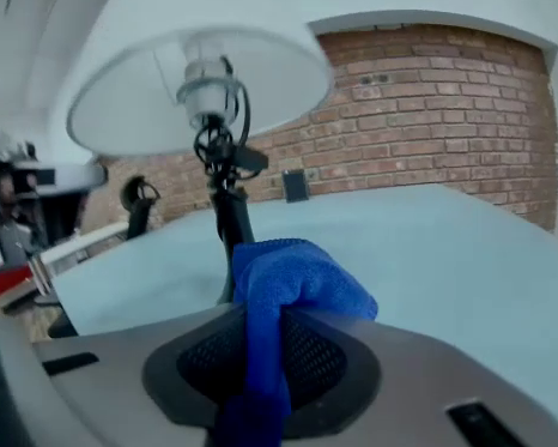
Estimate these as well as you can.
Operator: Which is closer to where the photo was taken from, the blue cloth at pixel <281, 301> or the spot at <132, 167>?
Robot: In this photo, of the blue cloth at pixel <281, 301> and the spot at <132, 167>, the one closer to the camera is the blue cloth at pixel <281, 301>.
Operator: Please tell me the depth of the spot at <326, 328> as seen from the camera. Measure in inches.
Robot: From the viewpoint of this photo, the spot at <326, 328> is 2.9 inches away.
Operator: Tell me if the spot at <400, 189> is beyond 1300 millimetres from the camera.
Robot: no
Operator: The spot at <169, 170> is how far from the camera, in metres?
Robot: The spot at <169, 170> is at a depth of 1.032 metres.
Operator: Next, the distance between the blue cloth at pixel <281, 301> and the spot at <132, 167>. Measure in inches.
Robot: In the real scene, the blue cloth at pixel <281, 301> and the spot at <132, 167> are separated by 65.2 inches, point to point.
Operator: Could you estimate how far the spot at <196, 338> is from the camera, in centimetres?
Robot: From the viewpoint of this photo, the spot at <196, 338> is 6.1 centimetres away.
